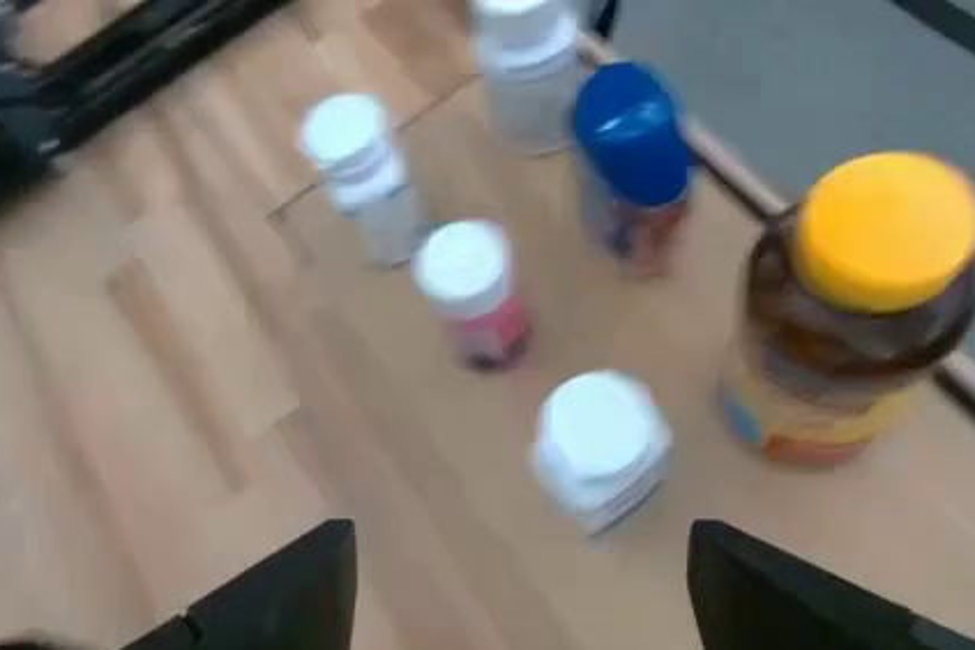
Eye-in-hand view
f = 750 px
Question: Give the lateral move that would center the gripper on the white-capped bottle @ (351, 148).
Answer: 2.4 inches left.

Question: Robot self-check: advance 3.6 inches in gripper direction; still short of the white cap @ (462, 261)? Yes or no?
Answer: Yes.

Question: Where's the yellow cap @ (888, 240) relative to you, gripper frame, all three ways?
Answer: 4.4 inches right, 1.1 inches up and 4.9 inches forward.

